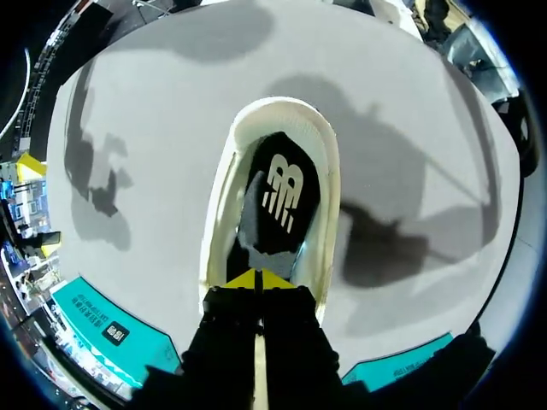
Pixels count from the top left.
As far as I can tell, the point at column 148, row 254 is 22.1 centimetres from the camera.
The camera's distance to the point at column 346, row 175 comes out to 17.4 centimetres.
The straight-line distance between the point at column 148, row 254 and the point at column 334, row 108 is 30.9 centimetres.
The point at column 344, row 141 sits 16.7 centimetres from the camera.
